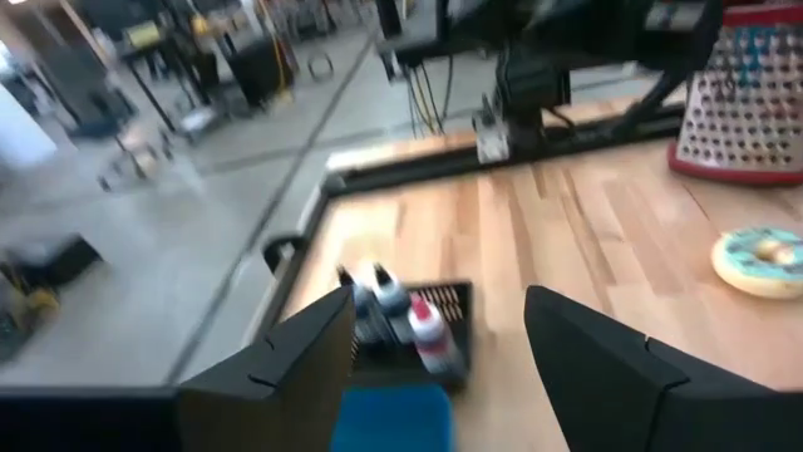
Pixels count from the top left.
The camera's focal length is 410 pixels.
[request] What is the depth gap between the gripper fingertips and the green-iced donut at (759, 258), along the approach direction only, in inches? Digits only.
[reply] 10.3
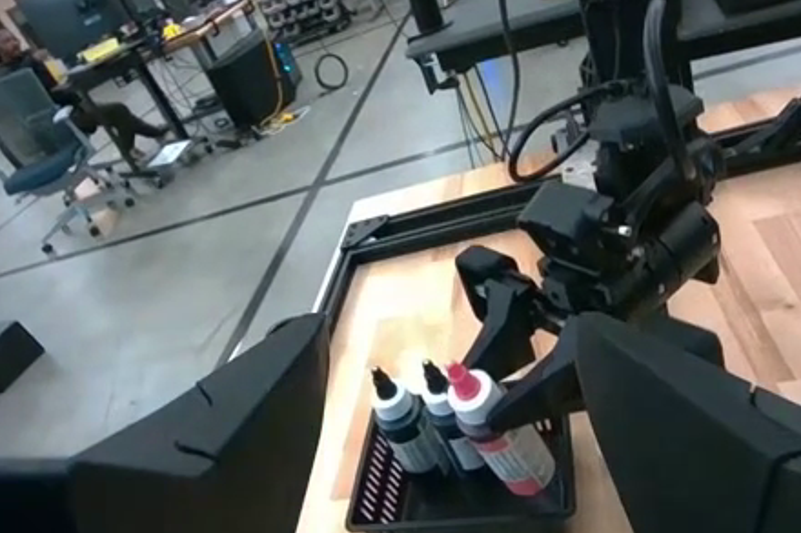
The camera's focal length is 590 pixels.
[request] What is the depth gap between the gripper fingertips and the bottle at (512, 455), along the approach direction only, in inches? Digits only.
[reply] 7.3
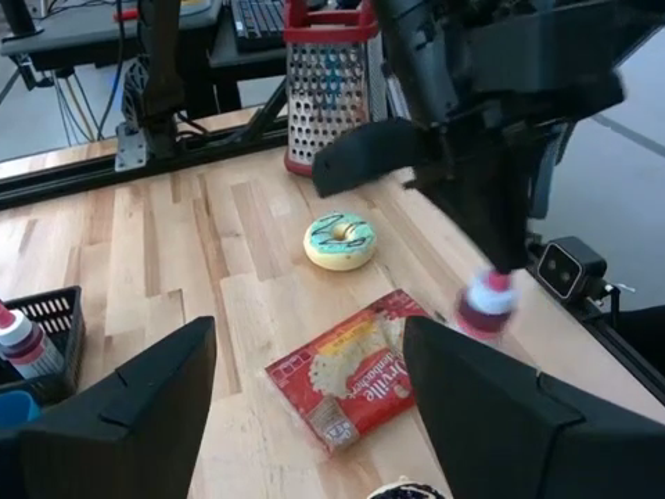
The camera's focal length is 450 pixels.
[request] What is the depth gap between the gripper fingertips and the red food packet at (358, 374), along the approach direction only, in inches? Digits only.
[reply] 9.1
